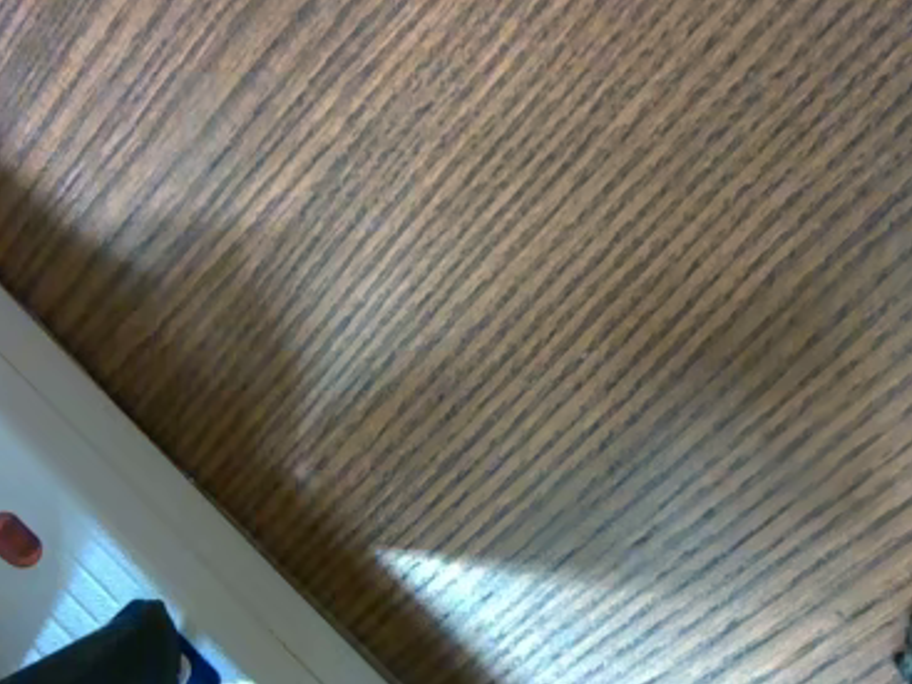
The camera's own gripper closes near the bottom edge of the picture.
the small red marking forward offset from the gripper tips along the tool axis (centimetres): 0.8
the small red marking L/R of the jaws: left
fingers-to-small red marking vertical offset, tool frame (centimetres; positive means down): -1.0
